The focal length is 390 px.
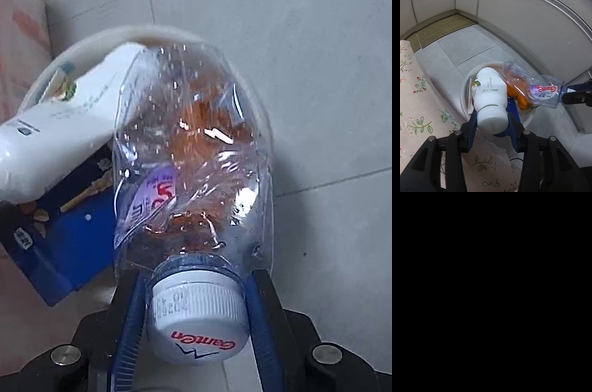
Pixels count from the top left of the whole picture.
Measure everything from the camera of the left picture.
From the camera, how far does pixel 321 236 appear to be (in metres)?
0.380

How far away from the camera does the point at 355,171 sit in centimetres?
37.8

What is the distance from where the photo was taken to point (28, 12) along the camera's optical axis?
41.2 cm

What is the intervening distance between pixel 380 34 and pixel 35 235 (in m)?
0.403

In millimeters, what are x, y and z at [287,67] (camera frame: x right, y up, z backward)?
(100, 139, -402)

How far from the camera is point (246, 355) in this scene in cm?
38.6

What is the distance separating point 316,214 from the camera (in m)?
0.383

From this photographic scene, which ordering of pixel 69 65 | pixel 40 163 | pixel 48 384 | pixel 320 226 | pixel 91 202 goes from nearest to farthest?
pixel 48 384 < pixel 40 163 < pixel 91 202 < pixel 69 65 < pixel 320 226

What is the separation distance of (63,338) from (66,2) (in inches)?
17.00

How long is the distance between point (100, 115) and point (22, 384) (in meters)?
0.179

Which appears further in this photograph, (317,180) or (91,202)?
(317,180)

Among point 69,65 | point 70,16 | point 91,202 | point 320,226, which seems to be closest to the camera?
point 91,202

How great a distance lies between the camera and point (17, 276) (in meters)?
0.253

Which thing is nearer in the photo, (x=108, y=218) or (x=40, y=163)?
(x=40, y=163)

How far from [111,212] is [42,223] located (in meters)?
0.041

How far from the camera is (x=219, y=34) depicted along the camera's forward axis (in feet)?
1.386

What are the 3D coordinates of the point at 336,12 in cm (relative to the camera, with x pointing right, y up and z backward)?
(16.2, 21.0, -39.5)

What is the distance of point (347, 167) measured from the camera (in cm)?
38.0

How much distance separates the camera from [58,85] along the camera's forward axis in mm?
245

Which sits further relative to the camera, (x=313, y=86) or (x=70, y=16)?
(x=70, y=16)

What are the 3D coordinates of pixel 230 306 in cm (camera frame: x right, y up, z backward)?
(0.9, -3.0, -10.3)
